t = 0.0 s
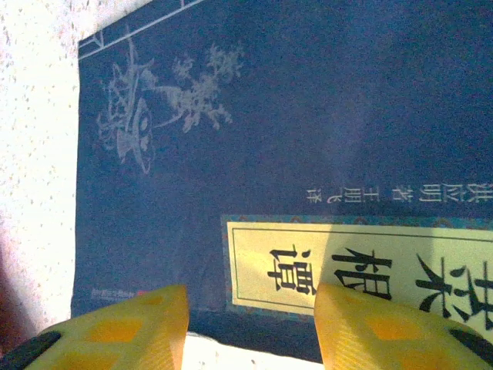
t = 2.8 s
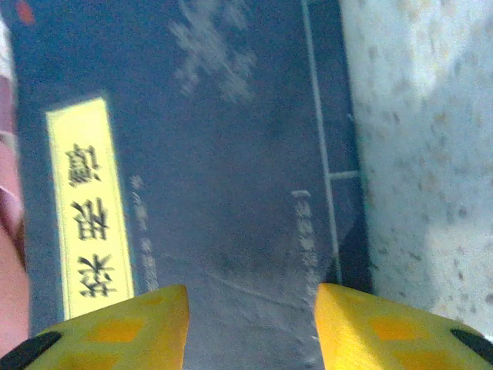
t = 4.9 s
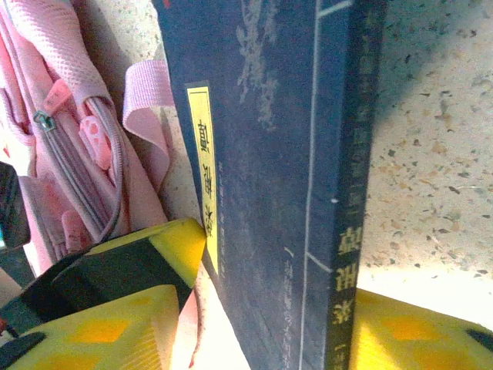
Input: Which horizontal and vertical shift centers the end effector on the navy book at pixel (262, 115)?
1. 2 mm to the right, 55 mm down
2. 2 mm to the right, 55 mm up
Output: 2. 2 mm to the right, 55 mm up
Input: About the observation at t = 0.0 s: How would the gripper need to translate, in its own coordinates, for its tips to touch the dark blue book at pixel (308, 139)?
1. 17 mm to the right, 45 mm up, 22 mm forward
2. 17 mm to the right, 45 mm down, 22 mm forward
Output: 1. 17 mm to the right, 45 mm up, 22 mm forward
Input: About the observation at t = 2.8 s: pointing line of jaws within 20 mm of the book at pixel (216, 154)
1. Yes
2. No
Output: 2. No
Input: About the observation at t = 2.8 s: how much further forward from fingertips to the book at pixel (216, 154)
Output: 29 mm
